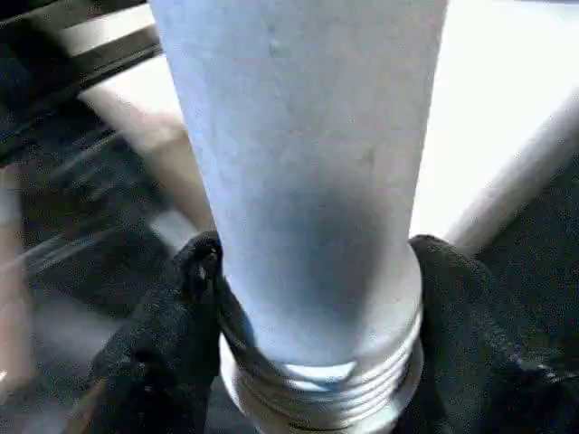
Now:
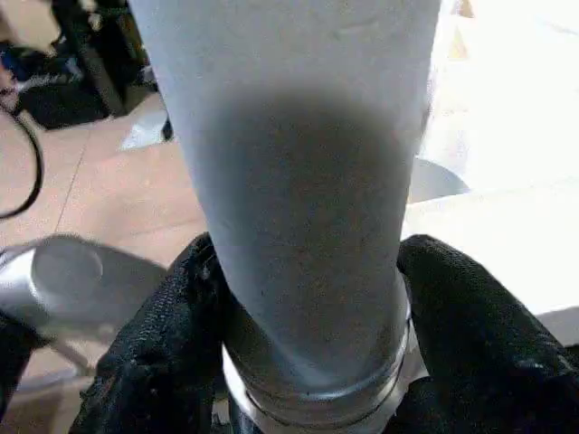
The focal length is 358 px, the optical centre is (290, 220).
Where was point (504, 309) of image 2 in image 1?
on the gripper
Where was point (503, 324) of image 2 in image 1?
on the gripper
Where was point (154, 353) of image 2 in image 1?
on the gripper
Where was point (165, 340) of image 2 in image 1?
on the gripper
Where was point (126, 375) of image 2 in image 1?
on the gripper
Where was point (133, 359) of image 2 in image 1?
on the gripper
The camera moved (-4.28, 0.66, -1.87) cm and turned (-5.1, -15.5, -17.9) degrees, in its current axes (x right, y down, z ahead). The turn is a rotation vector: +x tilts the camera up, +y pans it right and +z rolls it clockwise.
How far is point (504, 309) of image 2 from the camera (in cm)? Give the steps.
Match in image 1: it moves with the camera, so can't triangulate
Depth ≈ 6.8 cm
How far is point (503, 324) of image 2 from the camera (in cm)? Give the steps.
Match in image 1: it moves with the camera, so can't triangulate
Depth ≈ 6.5 cm
